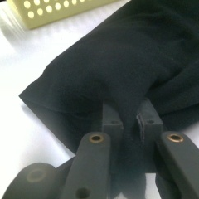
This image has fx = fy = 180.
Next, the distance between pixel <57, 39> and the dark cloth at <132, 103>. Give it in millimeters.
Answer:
Approximately 214 mm.
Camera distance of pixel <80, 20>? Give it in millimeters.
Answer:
Approximately 308 mm.
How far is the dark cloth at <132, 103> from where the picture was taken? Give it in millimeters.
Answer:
Approximately 98 mm.
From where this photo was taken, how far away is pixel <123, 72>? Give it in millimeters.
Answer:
Approximately 119 mm.
